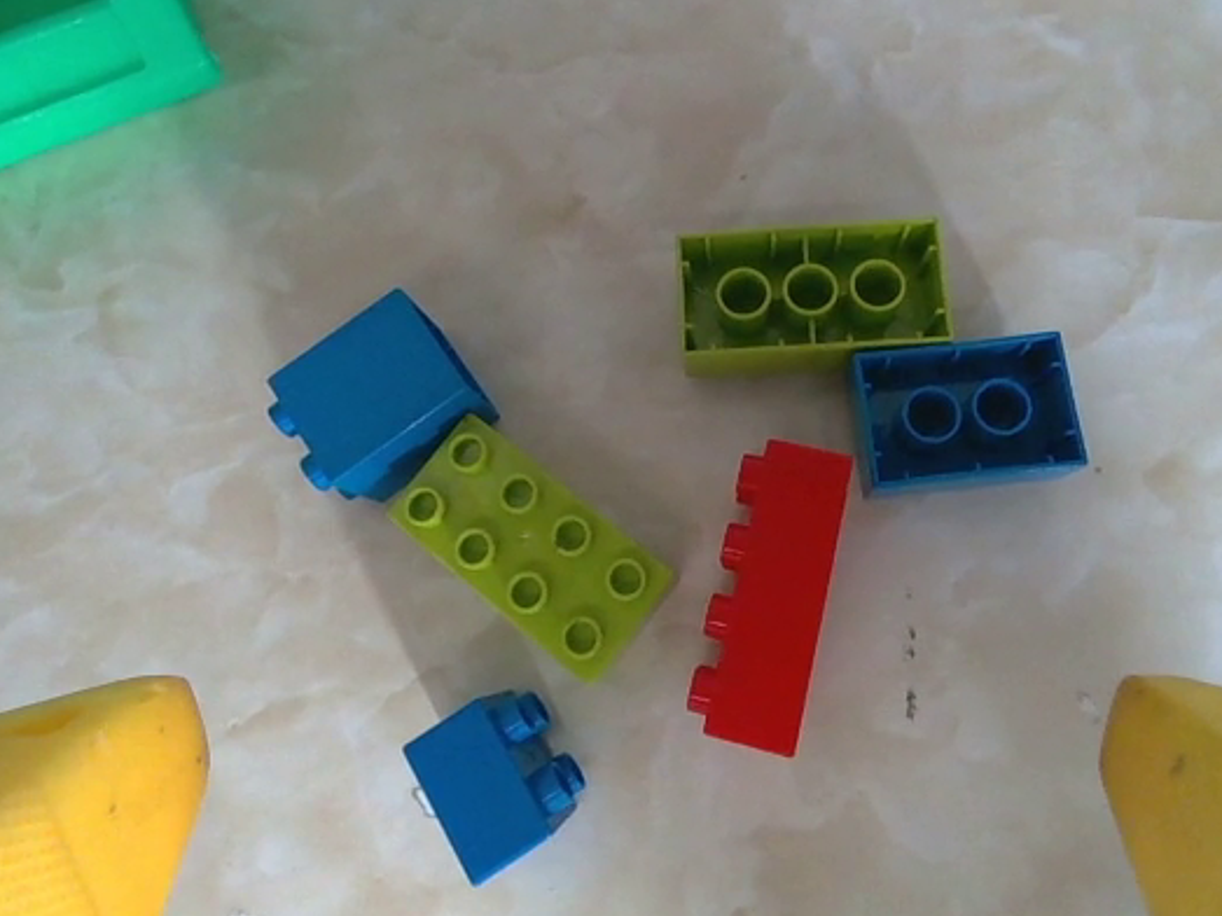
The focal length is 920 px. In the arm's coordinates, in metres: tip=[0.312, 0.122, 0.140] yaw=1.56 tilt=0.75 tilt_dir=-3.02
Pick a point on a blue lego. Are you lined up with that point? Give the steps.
Blue lego: pixel (377, 393)
Going straight down, the gripper lands at: (711, 688)
Offset right in the picture: about -0.076 m
Offset up in the picture: about 0.065 m
Picture right, in the arm's axes = (cos(yaw), sin(yaw)) = (cos(1.56), sin(1.56)) = (0.011, 1.000)
Picture up, in the arm's axes = (-sin(yaw), cos(yaw)) = (-1.000, 0.011)
Move = offset right * picture right + offset up * picture up = -0.076 * (0.011, 1.000) + 0.065 * (-1.000, 0.011) = (-0.066, -0.075) m
New position = tip + move = (0.312, 0.122) + (-0.066, -0.075) = (0.246, 0.047) m
Distance to move = sqrt((-0.066)^2 + (-0.075)^2) = 0.100 m
Lined up (within 0.02 m)? 0.100 >= 0.02, so no
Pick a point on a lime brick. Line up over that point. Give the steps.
Lime brick: pixel (559, 568)
Going straight down, the gripper lands at: (711, 688)
Offset right in the picture: about -0.035 m
Offset up in the picture: about 0.026 m
Picture right, in the arm's axes = (cos(yaw), sin(yaw)) = (cos(1.56), sin(1.56)) = (0.011, 1.000)
Picture up, in the arm's axes = (-sin(yaw), cos(yaw)) = (-1.000, 0.011)
Move = offset right * picture right + offset up * picture up = -0.035 * (0.011, 1.000) + 0.026 * (-1.000, 0.011) = (-0.026, -0.035) m
New position = tip + move = (0.312, 0.122) + (-0.026, -0.035) = (0.286, 0.087) m
Distance to move = sqrt((-0.026)^2 + (-0.035)^2) = 0.044 m
Lined up before the move (within 0.02 m)? 0.044 >= 0.02, so no
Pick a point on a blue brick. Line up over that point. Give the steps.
Blue brick: pixel (968, 414)
Going straight down, the gripper lands at: (711, 688)
Offset right in the picture: about 0.059 m
Offset up in the picture: about 0.059 m
Picture right, in the arm's axes = (cos(yaw), sin(yaw)) = (cos(1.56), sin(1.56)) = (0.011, 1.000)
Picture up, in the arm's axes = (-sin(yaw), cos(yaw)) = (-1.000, 0.011)
Move = offset right * picture right + offset up * picture up = 0.059 * (0.011, 1.000) + 0.059 * (-1.000, 0.011) = (-0.058, 0.060) m
New position = tip + move = (0.312, 0.122) + (-0.058, 0.060) = (0.254, 0.182) m
Distance to move = sqrt((-0.058)^2 + 0.060^2) = 0.083 m
Lined up before the move (within 0.02 m)? 0.083 >= 0.02, so no
